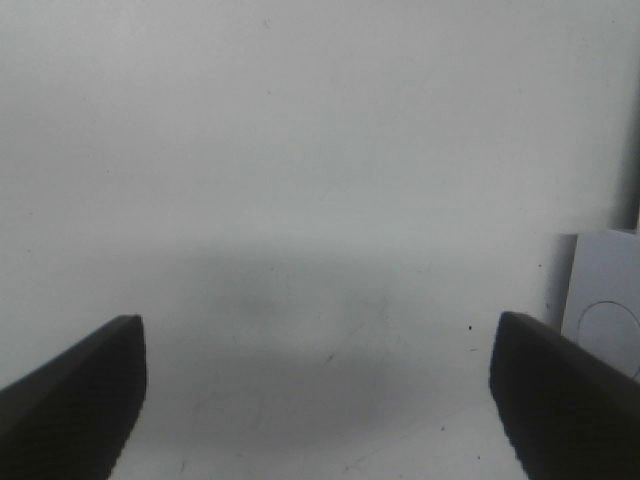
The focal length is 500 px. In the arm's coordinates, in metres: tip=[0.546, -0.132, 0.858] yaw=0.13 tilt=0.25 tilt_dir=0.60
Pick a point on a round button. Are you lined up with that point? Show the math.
Round button: pixel (607, 327)
Spot straight below the gripper: (260, 232)
Gap right in the picture ≈ 0.150 m
Gap up in the picture ≈ -0.041 m
Picture right, in the arm's axes = (cos(yaw), sin(yaw)) = (cos(0.13), sin(0.13)) = (0.992, 0.130)
Picture up, in the arm's axes = (-sin(yaw), cos(yaw)) = (-0.130, 0.992)
Move = gap right * picture right + gap up * picture up = 0.150 * (0.992, 0.130) + (-0.041) * (-0.130, 0.992) = (0.154, -0.021) m
Target = tip + move = (0.546, -0.132) + (0.154, -0.021) = (0.700, -0.153) m
Distance to move = sqrt(0.154^2 + (-0.021)^2) = 0.155 m
Lined up (within 0.02 m)? 0.155 >= 0.02, so no
